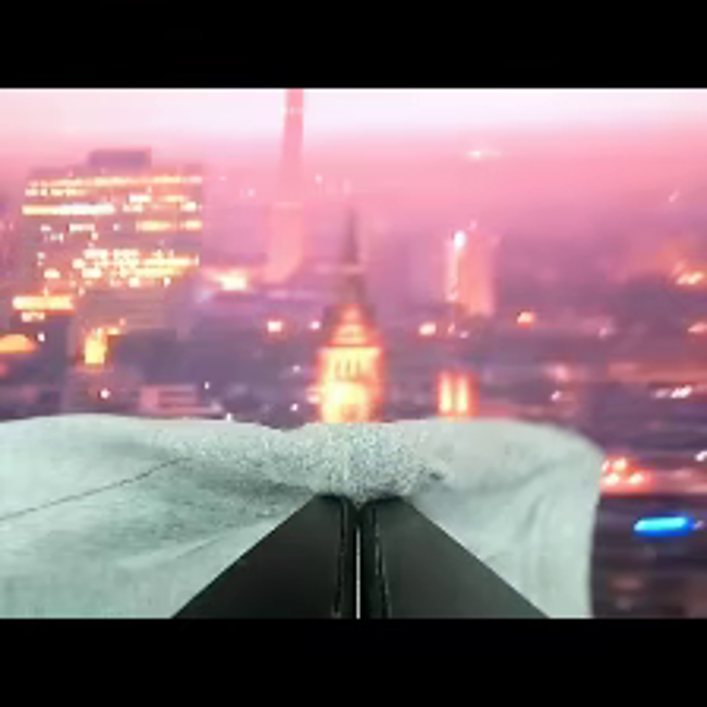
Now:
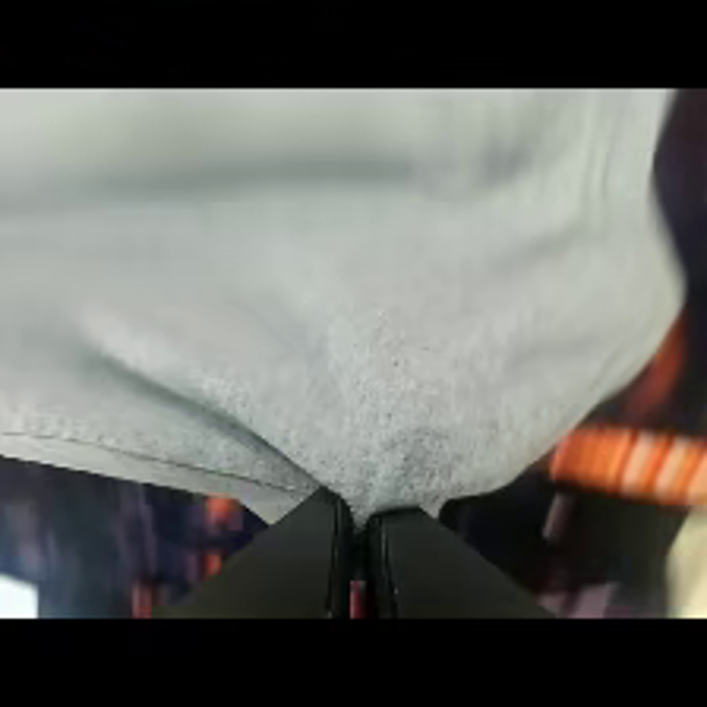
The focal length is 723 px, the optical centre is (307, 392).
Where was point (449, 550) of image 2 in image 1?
on the gripper
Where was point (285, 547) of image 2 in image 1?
on the gripper
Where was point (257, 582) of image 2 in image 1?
on the gripper
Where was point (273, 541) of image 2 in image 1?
on the gripper
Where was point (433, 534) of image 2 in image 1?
on the gripper
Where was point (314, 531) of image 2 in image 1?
on the gripper
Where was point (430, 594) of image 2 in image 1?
on the gripper
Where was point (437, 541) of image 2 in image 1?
on the gripper
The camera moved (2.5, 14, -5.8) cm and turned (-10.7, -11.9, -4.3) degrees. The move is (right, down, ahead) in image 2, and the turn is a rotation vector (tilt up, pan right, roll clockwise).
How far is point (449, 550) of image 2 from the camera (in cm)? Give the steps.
In image 1: it moves with the camera, so can't triangulate
Depth: about 12.5 cm
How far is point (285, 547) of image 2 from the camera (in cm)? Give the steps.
In image 1: it moves with the camera, so can't triangulate
Depth: about 12.6 cm
